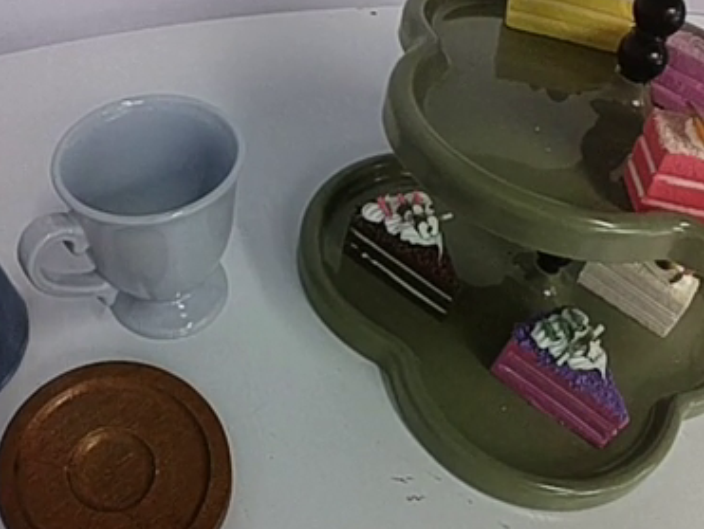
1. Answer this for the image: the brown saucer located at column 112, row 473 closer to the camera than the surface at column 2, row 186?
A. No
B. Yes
B
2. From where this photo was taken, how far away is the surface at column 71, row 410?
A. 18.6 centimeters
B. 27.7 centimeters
B
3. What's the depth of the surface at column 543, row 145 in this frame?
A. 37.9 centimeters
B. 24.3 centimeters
B
